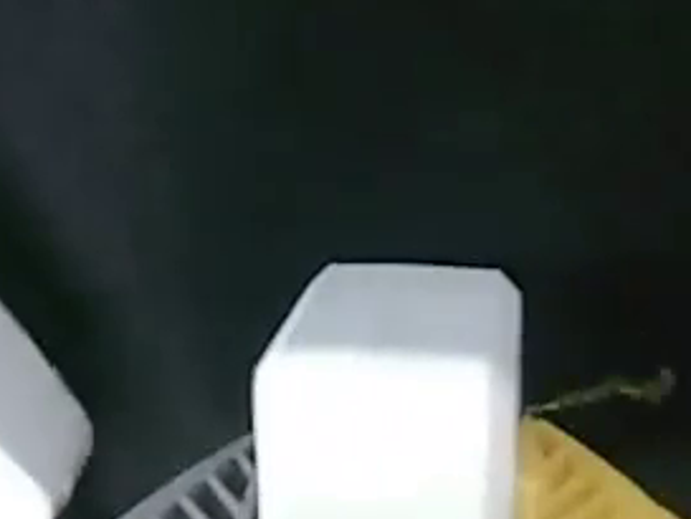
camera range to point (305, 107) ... 11 centimetres
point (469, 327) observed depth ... 10 centimetres
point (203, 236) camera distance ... 12 centimetres
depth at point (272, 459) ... 10 centimetres
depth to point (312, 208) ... 11 centimetres
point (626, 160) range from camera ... 11 centimetres
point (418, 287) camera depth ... 11 centimetres
